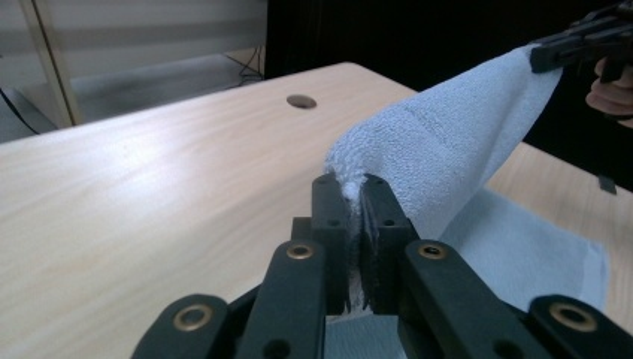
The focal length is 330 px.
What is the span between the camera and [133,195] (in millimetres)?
303

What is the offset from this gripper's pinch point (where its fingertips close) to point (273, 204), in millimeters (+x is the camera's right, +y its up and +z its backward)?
(-53, -17, -216)

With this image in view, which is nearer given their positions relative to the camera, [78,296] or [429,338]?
[429,338]

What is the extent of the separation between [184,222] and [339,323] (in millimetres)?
160

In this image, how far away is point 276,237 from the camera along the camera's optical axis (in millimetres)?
298

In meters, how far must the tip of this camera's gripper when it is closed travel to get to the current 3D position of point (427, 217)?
0.083

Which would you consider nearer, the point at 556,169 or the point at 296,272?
the point at 296,272

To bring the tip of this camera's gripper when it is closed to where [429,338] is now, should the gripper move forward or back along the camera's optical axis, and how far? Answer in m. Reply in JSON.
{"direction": "back", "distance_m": 0.049}

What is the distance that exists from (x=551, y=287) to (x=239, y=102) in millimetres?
439

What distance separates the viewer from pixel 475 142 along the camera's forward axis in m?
0.208

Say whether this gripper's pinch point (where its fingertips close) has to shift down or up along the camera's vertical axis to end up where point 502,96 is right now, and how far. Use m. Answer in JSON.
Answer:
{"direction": "up", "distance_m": 0.071}

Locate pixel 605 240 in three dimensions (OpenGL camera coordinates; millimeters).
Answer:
(351, -73, -391)

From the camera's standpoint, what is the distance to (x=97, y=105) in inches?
57.99

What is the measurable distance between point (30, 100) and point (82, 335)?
5.108 ft

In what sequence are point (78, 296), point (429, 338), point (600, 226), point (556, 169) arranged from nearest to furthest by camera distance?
1. point (429, 338)
2. point (78, 296)
3. point (600, 226)
4. point (556, 169)

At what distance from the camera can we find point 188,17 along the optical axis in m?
1.452

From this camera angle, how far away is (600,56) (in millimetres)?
280

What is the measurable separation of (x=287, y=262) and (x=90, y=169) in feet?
1.081

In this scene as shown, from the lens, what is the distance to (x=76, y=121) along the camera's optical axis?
130.9cm

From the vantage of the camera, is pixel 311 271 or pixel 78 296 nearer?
pixel 311 271

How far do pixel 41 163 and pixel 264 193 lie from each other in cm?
21.6

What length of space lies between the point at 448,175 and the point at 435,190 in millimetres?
16

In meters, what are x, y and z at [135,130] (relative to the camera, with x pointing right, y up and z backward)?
(-0.213, 0.057, -0.378)

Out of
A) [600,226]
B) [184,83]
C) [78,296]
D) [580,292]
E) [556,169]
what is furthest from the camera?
[184,83]

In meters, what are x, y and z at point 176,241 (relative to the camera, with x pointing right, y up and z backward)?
(-0.118, -0.052, -0.273)

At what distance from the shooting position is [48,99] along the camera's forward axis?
1.237 meters

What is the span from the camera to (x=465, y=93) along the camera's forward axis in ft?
0.727
